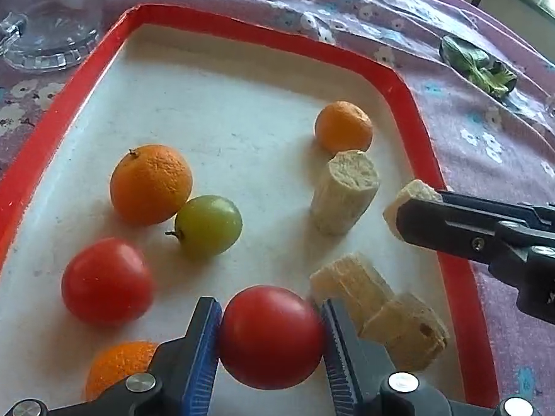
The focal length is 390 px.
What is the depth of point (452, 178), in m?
0.26
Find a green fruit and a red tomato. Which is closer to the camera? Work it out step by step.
Green fruit: at (207, 225), depth: about 15.4 cm
Red tomato: at (270, 330), depth: about 10.4 cm
Depths: 10.4 < 15.4
Closer: red tomato
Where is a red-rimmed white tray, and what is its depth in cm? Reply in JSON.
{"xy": [235, 94], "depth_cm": 24.4}
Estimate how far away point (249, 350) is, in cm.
10.3
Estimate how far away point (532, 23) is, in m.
1.28
